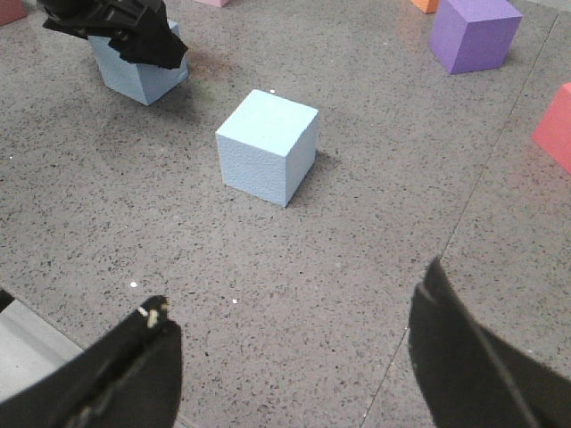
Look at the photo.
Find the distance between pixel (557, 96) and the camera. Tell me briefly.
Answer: 0.375 metres.
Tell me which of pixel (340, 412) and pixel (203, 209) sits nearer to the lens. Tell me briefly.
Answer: That would be pixel (340, 412).
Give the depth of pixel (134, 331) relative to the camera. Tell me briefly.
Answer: It's roughly 0.093 metres from the lens.
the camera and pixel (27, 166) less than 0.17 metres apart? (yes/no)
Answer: no
